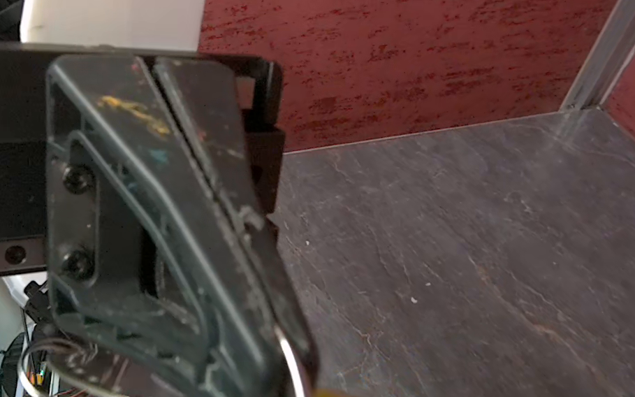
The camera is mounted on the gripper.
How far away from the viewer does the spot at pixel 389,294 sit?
About 23.1 inches
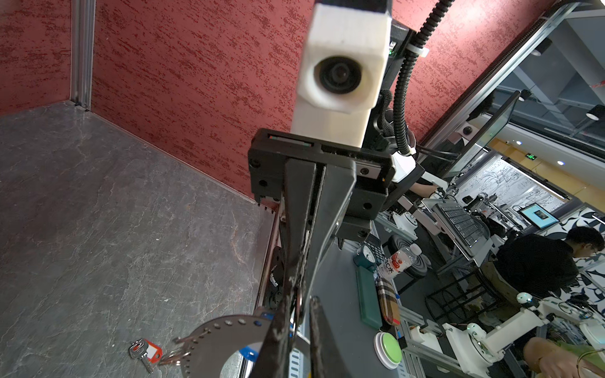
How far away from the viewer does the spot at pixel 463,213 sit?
About 29.1 inches
